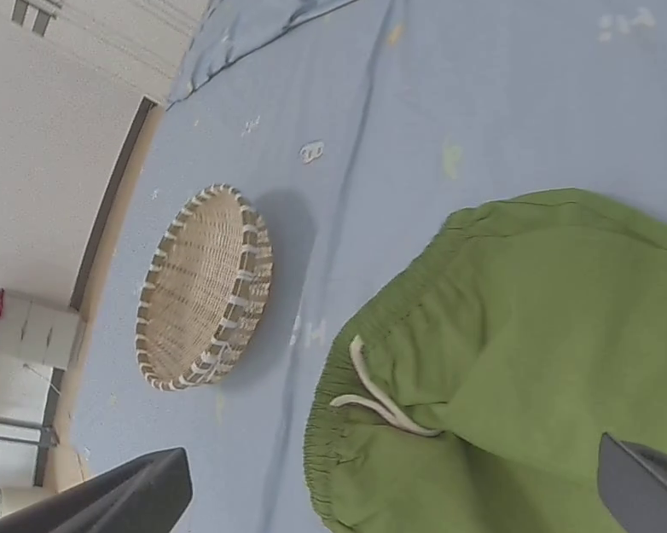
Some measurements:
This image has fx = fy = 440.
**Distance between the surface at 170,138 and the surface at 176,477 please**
45.7 in

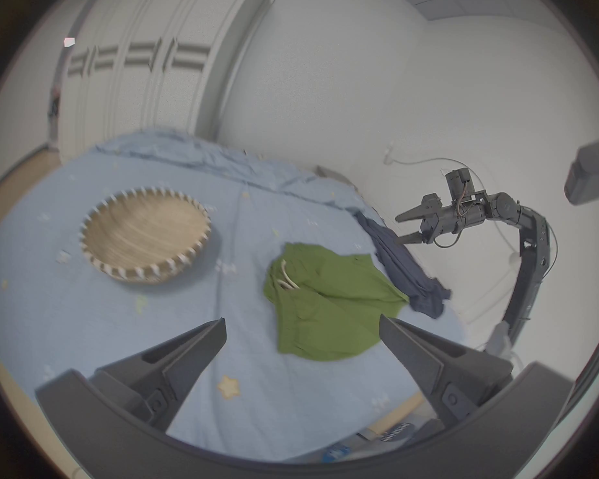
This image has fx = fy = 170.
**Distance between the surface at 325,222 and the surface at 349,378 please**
24.2 in

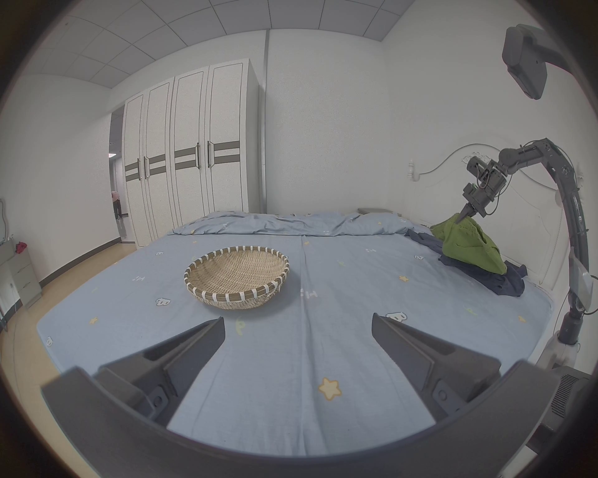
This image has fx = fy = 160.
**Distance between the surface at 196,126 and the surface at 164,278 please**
56.0 in

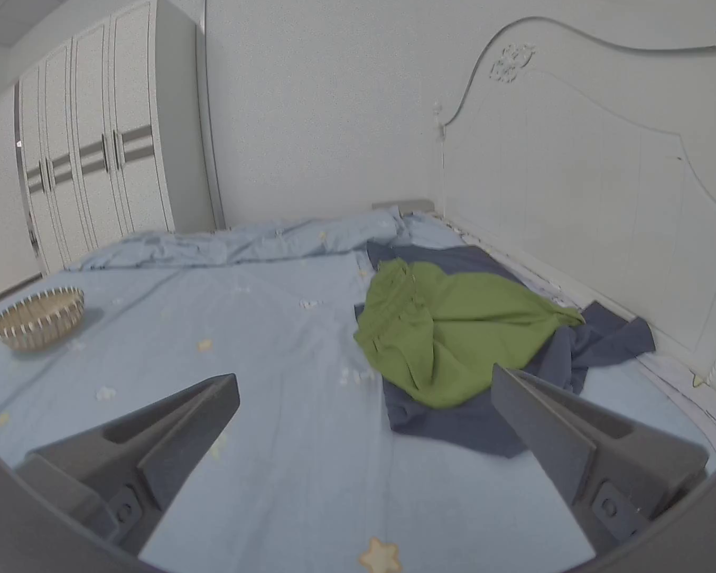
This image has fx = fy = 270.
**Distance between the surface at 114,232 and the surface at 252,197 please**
39.3 in

